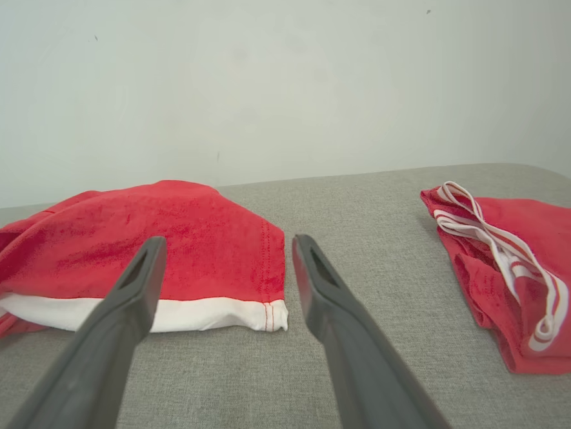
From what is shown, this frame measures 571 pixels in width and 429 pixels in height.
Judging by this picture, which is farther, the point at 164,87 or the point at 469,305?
the point at 164,87

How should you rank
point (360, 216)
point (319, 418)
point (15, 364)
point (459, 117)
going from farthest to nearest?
point (459, 117) > point (360, 216) > point (15, 364) > point (319, 418)

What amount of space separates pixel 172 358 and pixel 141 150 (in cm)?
53.7

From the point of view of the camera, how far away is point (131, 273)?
0.09 meters

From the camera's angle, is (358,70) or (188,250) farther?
(358,70)

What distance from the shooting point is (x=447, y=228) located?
0.29 metres

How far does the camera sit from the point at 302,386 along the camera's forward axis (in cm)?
18.8

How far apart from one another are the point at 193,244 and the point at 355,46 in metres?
0.49

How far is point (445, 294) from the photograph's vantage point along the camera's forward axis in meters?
0.25

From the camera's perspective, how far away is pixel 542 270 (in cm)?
20.3

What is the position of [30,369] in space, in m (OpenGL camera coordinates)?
(-0.188, -0.115, -0.197)

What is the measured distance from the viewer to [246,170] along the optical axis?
2.165ft

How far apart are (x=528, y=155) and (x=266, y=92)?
0.52 metres

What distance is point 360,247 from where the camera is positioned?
0.982 feet

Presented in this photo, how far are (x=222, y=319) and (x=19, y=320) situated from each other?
0.17 meters

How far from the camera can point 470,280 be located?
9.11 inches

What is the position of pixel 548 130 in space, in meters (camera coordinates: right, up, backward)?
(0.483, 0.154, -0.641)

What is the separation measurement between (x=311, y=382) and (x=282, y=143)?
1.679ft

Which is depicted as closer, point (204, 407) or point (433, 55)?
point (204, 407)

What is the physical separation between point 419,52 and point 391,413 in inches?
25.24

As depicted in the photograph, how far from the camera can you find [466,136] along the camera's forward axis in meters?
0.64

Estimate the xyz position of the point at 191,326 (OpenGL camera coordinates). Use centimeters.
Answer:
(-6.6, -7.9, -21.2)

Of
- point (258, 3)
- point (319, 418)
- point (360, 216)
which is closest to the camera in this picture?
point (319, 418)
